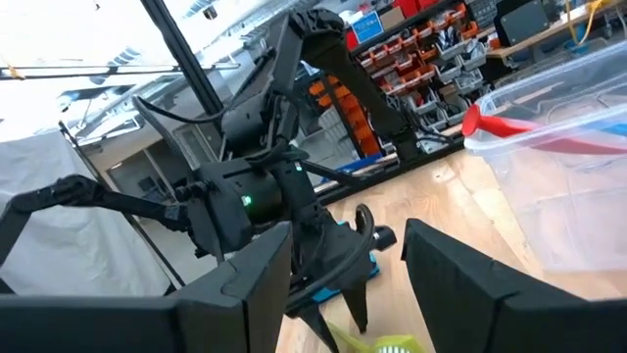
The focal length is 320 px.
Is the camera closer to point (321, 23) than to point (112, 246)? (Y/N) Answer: Y
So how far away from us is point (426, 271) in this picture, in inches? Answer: 3.4 inches
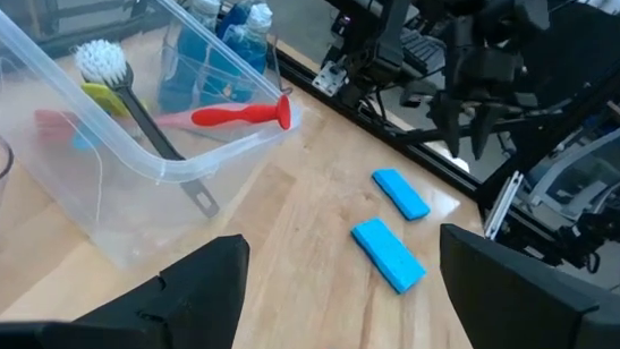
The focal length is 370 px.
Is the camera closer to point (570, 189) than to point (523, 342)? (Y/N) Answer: N
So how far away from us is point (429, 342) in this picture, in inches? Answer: 17.2 inches
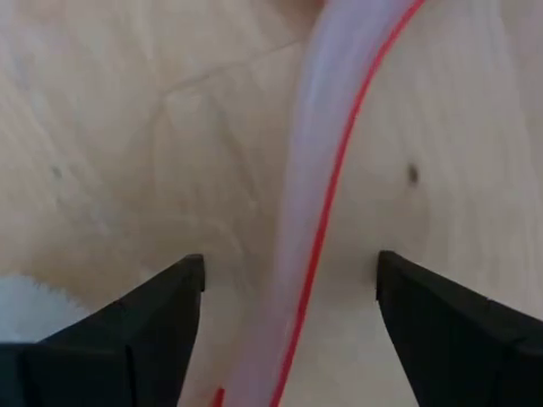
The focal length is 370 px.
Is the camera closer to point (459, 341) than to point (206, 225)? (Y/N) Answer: Y
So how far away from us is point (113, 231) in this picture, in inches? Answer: 4.0 inches
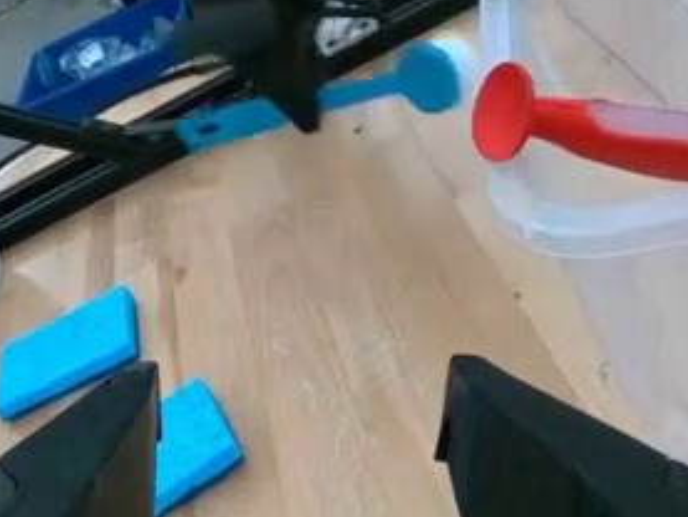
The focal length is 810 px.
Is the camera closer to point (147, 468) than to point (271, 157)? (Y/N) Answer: Y
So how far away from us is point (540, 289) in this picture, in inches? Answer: 16.5 inches
